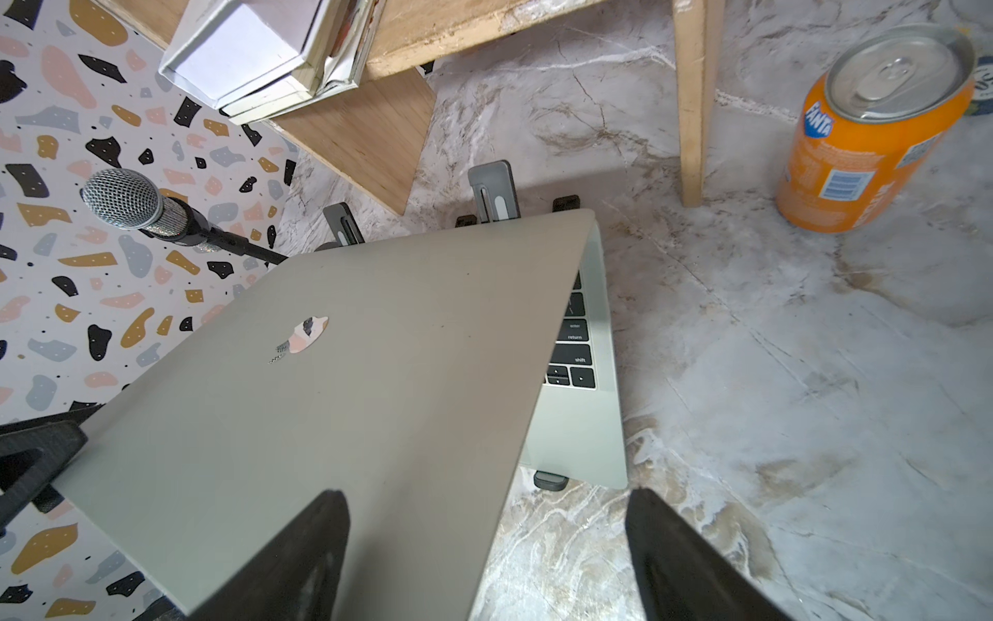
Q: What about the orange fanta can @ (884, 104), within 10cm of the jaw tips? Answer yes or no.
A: no
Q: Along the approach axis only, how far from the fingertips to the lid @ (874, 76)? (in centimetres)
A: 15.6cm along the approach axis.
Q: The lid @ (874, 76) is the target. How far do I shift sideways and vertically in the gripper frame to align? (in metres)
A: It's 0.203m right and 0.108m up in the gripper's frame.
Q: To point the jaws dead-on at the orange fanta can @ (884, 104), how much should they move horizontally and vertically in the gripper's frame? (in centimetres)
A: Shift 20.4cm right and 9.5cm up.
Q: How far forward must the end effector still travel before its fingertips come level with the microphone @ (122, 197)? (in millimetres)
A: The microphone @ (122, 197) is 255mm ahead.
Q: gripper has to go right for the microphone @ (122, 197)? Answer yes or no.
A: no
